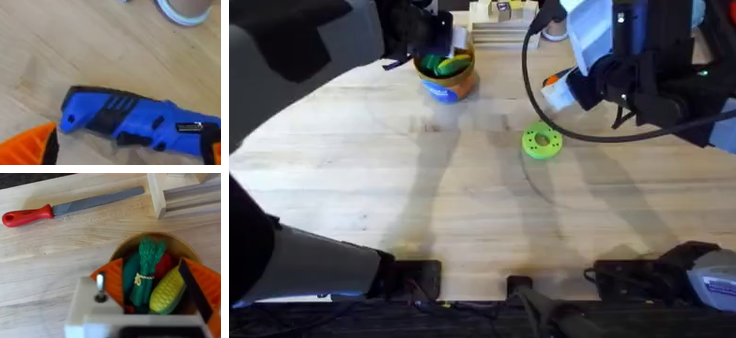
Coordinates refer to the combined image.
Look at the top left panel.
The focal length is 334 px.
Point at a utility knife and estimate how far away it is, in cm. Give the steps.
Position in the image: (141, 124)
Endpoints: (146, 146), (156, 100)
Size in pixels = sqrt((156 - 146)^2 + (146 - 100)^2) = 47 px
Physical size ≈ 4.4 cm
Distance = focal length * physical size / size in pixels = 334 * 4.4 / 47 = 31.3 cm
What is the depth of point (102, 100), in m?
0.290
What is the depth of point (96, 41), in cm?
35.1
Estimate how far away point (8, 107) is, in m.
0.299
